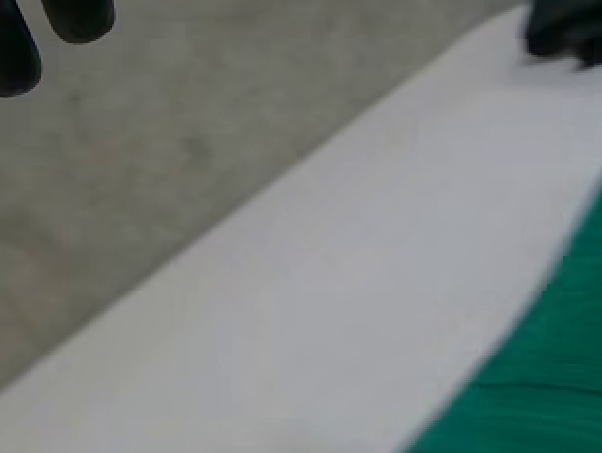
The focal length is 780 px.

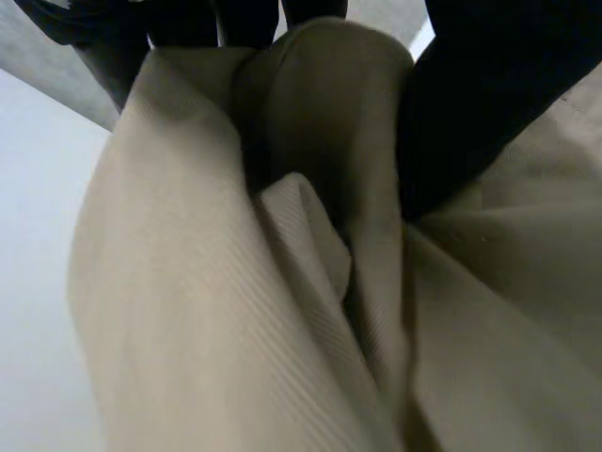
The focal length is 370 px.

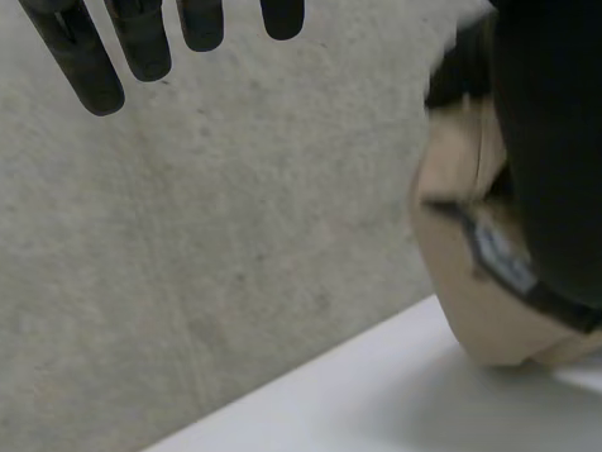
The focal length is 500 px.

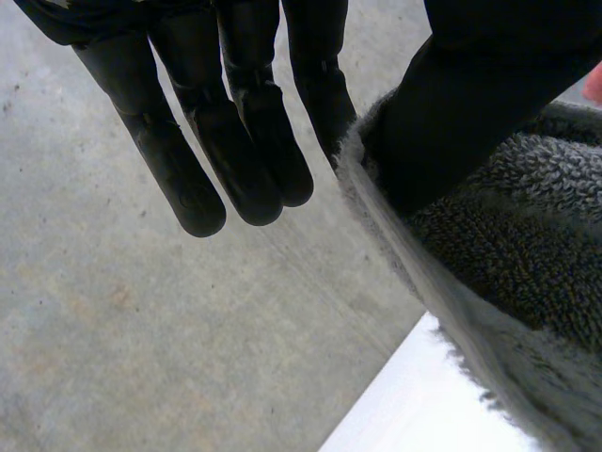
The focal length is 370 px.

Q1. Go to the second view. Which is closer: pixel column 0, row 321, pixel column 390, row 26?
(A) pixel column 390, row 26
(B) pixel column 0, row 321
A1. (B) pixel column 0, row 321

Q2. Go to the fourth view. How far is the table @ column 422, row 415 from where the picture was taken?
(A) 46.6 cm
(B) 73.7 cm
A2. (A) 46.6 cm

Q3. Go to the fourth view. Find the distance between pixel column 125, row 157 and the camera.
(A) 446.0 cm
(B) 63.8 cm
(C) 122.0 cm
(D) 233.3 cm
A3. (B) 63.8 cm

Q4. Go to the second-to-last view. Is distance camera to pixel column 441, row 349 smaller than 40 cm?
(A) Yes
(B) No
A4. (B) No

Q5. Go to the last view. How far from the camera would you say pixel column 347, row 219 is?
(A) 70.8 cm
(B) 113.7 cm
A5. (A) 70.8 cm

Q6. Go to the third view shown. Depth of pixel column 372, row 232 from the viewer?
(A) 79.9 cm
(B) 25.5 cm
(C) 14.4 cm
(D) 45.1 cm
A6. (A) 79.9 cm

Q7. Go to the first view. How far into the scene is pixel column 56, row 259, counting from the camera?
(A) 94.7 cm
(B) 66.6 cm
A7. (B) 66.6 cm

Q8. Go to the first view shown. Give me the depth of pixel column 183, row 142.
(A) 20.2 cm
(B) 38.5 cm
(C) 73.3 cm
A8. (C) 73.3 cm

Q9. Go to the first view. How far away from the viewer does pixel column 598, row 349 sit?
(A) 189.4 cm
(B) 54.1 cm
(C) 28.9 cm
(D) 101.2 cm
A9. (C) 28.9 cm

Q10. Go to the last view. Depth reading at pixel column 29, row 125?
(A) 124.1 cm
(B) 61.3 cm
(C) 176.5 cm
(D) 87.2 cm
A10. (B) 61.3 cm

